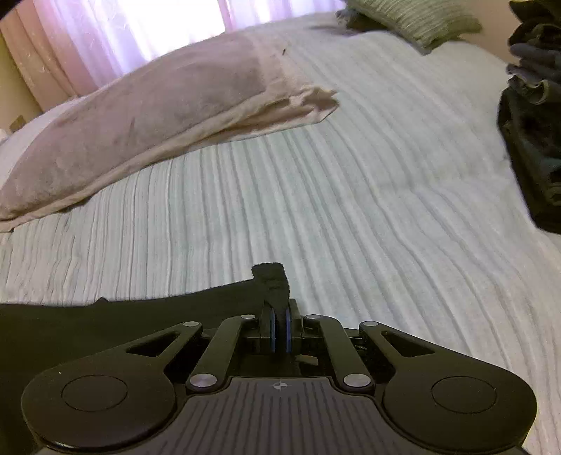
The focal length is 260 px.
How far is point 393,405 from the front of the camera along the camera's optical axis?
4.4cm

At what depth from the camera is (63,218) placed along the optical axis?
0.35m

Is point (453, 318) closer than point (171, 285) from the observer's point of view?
Yes

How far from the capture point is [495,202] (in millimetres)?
224

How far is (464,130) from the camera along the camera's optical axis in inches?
11.32

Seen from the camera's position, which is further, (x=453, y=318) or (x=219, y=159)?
(x=219, y=159)

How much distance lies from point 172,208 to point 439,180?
326mm

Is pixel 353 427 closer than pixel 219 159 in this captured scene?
Yes

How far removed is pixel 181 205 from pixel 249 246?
0.366ft

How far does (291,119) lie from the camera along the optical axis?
0.34 metres

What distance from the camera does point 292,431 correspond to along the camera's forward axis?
1.58 inches

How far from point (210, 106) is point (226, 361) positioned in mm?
352

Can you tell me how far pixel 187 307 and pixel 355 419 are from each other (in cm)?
17.7

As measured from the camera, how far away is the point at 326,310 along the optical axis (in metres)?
0.21

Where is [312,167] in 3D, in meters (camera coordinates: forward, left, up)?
(0.296, -0.042, 0.081)

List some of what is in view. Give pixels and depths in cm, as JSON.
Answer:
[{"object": "long mauve pillow", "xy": [147, 114], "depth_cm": 34.1}, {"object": "bed", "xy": [350, 168], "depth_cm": 28.6}]

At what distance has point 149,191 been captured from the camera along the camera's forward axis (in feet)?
1.07

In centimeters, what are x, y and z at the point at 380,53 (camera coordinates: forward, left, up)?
(40.5, -21.6, 38.3)
